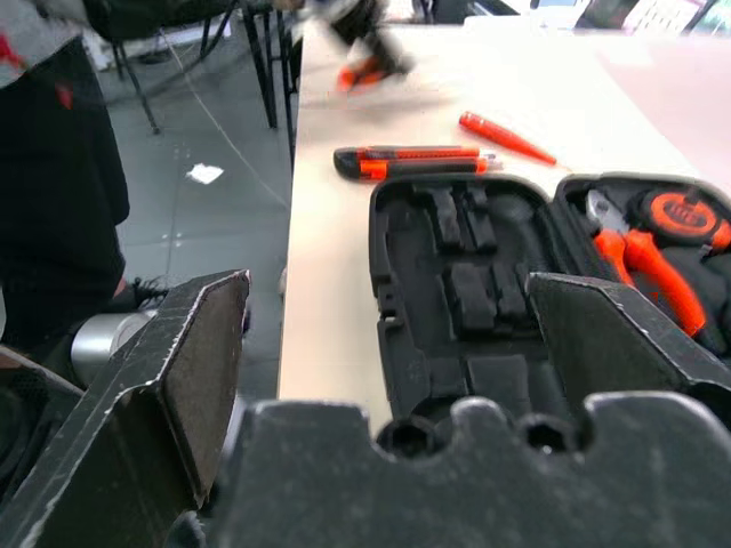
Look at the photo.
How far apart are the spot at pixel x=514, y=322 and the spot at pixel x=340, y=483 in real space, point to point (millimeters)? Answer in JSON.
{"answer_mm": 256}

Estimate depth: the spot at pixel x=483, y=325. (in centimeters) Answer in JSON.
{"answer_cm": 27.8}

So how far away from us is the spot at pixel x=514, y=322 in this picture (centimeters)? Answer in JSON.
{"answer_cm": 28.1}

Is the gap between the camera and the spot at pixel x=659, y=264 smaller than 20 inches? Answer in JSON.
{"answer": true}

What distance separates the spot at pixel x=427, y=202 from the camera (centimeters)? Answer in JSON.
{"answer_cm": 36.1}

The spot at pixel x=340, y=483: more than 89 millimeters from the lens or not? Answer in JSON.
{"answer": false}

